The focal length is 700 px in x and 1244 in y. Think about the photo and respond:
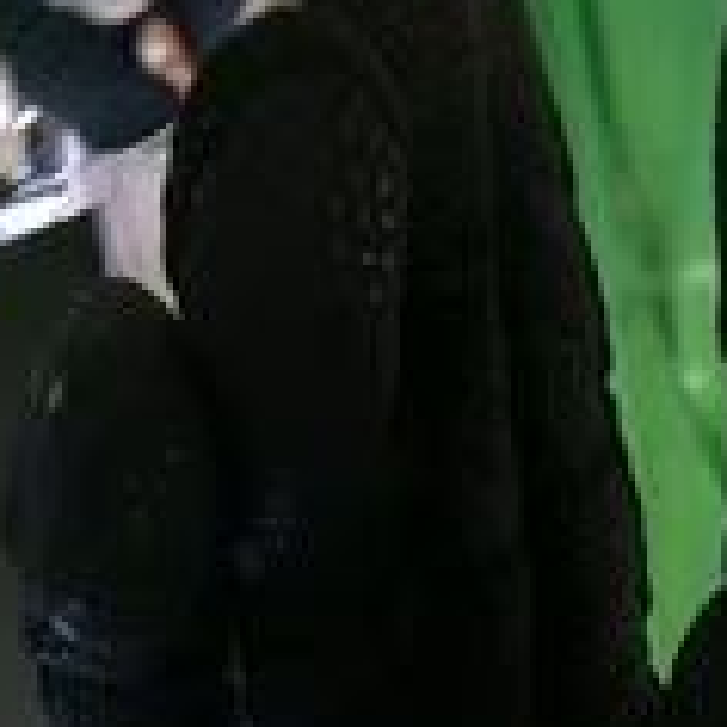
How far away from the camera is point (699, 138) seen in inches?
44.64

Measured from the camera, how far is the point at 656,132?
1.185 meters

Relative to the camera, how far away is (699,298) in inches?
46.88

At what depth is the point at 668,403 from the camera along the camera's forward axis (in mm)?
1251

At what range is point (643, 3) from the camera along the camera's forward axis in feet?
3.811

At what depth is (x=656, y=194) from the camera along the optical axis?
1.207 metres

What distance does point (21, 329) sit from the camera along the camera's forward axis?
705 mm

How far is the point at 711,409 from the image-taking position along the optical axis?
3.953 ft
